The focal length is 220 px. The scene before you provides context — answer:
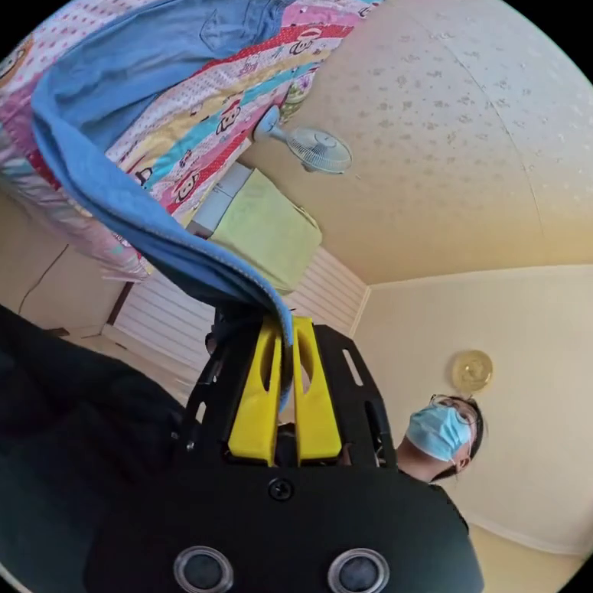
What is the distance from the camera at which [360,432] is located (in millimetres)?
61

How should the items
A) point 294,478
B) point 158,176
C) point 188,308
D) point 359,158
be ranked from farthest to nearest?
point 188,308 > point 359,158 > point 158,176 > point 294,478

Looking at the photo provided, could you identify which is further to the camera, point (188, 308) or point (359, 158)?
point (188, 308)

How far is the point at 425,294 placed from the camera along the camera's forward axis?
2227 millimetres

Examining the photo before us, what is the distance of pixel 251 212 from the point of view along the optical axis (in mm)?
1920

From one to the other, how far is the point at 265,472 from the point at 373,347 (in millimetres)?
2683

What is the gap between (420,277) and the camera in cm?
238.3

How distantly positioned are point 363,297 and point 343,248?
2.871 ft

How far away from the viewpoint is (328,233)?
2.456 m

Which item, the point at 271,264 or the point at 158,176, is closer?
the point at 158,176

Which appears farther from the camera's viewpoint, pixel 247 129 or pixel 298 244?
pixel 298 244

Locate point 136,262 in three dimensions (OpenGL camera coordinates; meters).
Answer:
(-0.599, 0.145, -0.682)

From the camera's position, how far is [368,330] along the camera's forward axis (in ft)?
8.928

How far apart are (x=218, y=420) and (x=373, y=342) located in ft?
8.886

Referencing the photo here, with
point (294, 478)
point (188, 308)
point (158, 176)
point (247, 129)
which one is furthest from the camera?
point (188, 308)

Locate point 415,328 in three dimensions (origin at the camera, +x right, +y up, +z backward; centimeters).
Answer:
(129.6, -32.2, -212.5)

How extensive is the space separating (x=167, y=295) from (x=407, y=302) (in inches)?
103.65

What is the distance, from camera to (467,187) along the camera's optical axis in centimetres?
114.7

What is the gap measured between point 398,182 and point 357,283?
1727mm

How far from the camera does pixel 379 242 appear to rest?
220.7cm

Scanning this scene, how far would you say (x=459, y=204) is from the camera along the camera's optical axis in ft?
4.313

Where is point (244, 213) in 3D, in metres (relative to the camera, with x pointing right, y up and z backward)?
(-0.469, 0.762, -1.886)

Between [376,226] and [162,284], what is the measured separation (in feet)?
7.134
